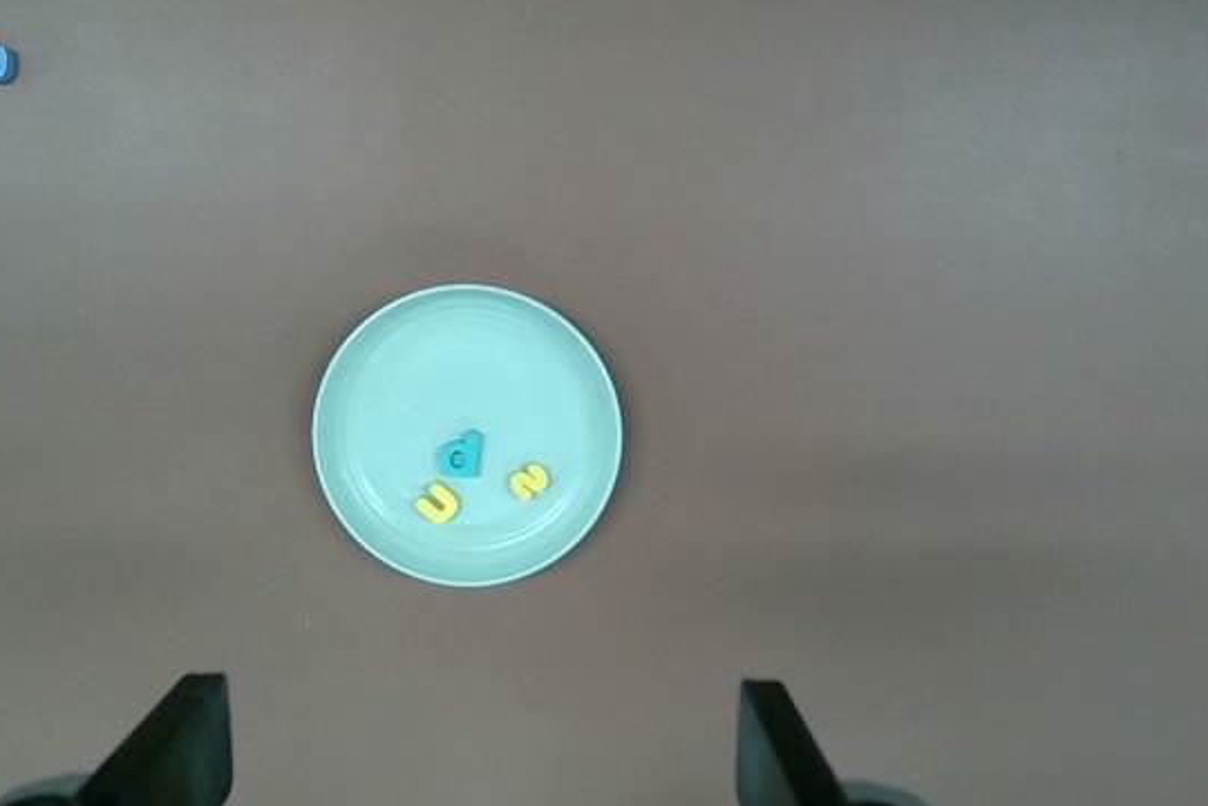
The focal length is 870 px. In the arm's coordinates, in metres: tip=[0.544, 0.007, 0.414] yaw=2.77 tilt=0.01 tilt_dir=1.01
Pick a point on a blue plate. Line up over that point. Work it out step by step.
Blue plate: at (466, 390)
Going straight down, the gripper lands at: (528, 395)
Error right in the image ~ -0.040 m
Error up in the image ~ 0.004 m
Image right, in the arm's axes = (cos(yaw), sin(yaw)) = (cos(2.77), sin(2.77)) = (-0.932, 0.363)
Image up, in the arm's axes = (-sin(yaw), cos(yaw)) = (-0.363, -0.932)
Move = error right * image right + error up * image up = -0.040 * (-0.932, 0.363) + 0.004 * (-0.363, -0.932) = (0.036, -0.018) m
Target = tip + move = (0.544, 0.007) + (0.036, -0.018) = (0.580, -0.011) m
Distance to move = sqrt(0.036**2 + (-0.018)**2) = 0.040 m
Lined up before the move (within 0.02 m)? 0.040 >= 0.02, so no
